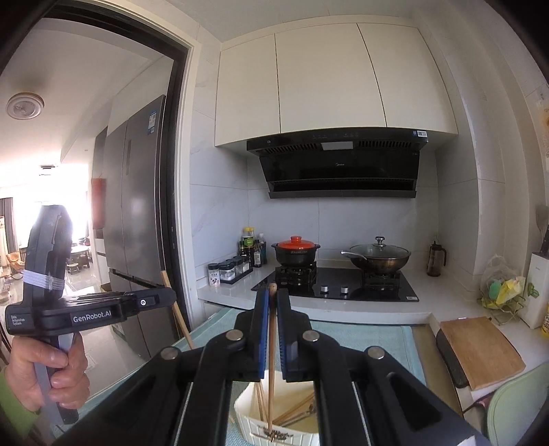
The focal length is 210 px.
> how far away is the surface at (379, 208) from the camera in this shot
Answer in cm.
around 112.0 cm
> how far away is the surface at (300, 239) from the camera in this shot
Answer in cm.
around 106.6 cm
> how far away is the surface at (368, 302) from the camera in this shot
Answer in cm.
around 74.4 cm
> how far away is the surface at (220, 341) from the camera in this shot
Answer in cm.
around 7.7 cm
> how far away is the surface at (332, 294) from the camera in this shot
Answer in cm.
around 85.3 cm
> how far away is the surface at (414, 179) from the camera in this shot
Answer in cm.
around 90.4 cm
